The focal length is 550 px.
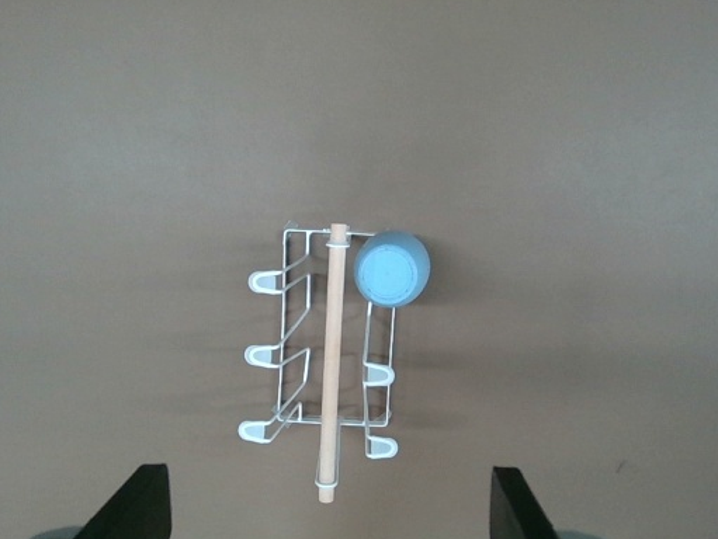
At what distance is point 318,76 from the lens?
60.8 centimetres

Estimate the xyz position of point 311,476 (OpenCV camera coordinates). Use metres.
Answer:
(-0.059, 0.255, 0.659)

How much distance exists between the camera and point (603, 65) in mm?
607

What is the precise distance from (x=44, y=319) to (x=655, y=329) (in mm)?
723

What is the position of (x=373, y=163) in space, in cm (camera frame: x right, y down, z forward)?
(1.6, -11.9, 61.8)

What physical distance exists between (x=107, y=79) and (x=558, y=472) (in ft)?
2.30

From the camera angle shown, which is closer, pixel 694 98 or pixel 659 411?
pixel 694 98

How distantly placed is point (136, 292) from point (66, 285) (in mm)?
82

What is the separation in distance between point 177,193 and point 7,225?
0.655 feet

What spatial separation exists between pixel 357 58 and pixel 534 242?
0.29 meters

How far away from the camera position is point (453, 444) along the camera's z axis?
0.66 m

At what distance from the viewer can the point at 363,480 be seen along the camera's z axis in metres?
0.66

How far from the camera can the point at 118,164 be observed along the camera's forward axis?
0.62 metres

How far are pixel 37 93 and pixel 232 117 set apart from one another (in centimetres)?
21.6

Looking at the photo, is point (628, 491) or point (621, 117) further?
point (628, 491)

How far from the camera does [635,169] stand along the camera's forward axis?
62.0 centimetres

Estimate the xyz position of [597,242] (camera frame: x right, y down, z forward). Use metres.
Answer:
(0.277, -0.032, 0.629)

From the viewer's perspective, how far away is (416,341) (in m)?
0.64

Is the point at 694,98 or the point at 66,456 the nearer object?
the point at 694,98

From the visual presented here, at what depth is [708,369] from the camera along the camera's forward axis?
0.65 m

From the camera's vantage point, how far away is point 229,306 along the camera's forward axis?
2.086ft
